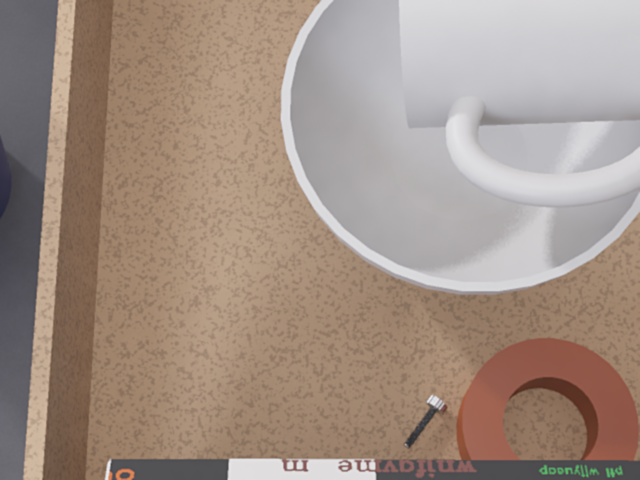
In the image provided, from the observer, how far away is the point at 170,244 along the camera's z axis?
0.470 metres

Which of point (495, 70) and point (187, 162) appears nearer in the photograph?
point (495, 70)

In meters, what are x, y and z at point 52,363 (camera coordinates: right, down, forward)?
(-0.080, 0.037, 0.386)

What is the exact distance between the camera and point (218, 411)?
451 mm

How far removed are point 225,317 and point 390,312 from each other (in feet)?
0.194

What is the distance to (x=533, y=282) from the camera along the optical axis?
416 millimetres

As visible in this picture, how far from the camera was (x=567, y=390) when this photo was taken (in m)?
0.445

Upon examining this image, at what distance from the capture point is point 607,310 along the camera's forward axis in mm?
463

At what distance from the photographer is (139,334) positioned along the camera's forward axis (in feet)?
1.506

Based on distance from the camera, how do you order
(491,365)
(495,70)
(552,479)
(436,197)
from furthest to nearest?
(436,197), (491,365), (495,70), (552,479)

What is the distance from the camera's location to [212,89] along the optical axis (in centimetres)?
49.0

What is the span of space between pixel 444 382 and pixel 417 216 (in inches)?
2.41

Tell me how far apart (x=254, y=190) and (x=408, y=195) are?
0.186ft

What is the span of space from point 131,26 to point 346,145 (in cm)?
9.9

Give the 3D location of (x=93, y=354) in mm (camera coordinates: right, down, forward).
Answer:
(-80, 41, 457)

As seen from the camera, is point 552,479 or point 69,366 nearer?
point 552,479

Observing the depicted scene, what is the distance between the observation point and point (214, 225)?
47.2 centimetres
